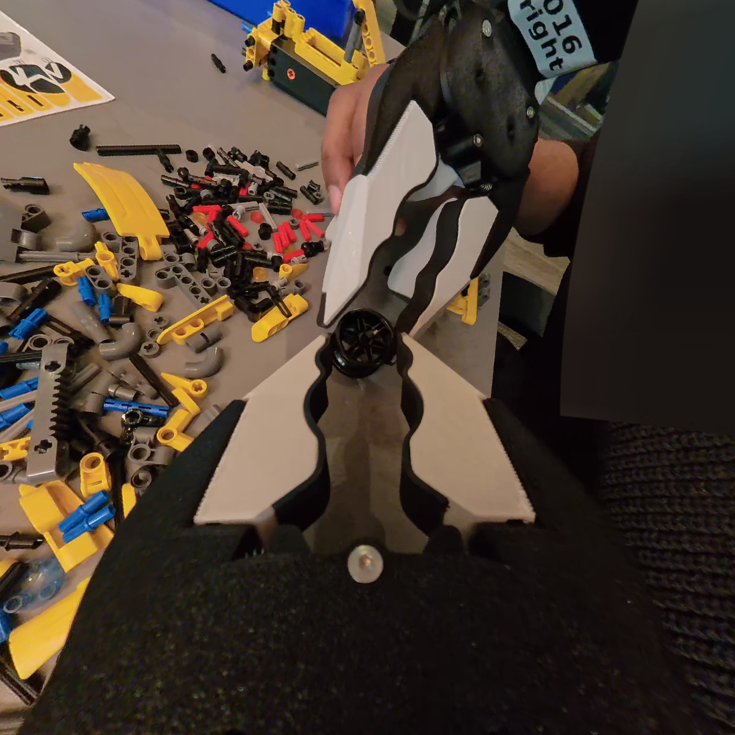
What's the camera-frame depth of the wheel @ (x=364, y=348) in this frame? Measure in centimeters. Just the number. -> 14.9
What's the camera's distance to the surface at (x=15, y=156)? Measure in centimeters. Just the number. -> 17.0
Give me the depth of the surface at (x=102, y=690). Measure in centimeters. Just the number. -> 3.9
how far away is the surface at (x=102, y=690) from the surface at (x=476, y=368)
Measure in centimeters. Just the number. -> 21.7
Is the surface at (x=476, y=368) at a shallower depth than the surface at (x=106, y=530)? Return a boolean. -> false
